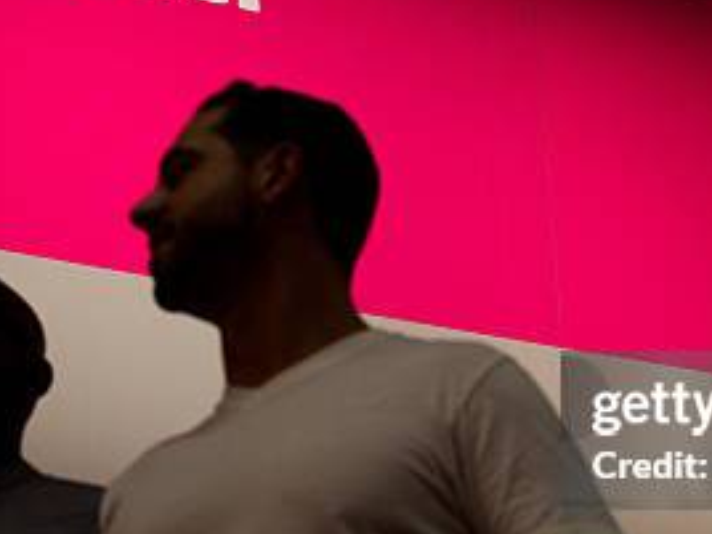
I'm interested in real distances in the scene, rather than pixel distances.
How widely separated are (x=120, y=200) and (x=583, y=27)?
1.64m

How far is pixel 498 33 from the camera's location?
4549 millimetres

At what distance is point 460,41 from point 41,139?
50.3 inches

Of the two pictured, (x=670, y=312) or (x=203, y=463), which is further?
(x=670, y=312)

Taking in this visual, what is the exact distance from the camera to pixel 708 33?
494cm

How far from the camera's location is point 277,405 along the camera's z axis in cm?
140

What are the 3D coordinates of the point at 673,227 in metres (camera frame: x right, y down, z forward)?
(0.85, -0.11, 4.41)

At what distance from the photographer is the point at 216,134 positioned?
1.64m

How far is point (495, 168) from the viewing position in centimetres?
425

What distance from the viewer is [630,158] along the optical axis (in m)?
4.49

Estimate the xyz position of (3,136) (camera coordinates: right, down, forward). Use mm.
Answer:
(-776, -288, 3670)

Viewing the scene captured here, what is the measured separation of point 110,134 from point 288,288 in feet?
7.63

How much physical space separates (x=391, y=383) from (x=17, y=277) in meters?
2.23

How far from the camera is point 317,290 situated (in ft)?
5.04

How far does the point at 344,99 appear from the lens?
4.10 m

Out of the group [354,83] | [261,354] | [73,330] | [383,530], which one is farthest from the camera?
[354,83]

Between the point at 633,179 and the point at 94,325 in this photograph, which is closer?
the point at 94,325

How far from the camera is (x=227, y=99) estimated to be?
1686 millimetres

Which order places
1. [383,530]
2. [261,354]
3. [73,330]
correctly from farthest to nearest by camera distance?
[73,330] > [261,354] > [383,530]

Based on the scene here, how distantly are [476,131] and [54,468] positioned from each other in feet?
5.08

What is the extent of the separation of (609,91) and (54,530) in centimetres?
302

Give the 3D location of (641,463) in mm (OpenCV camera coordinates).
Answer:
(699, 481, 4018)
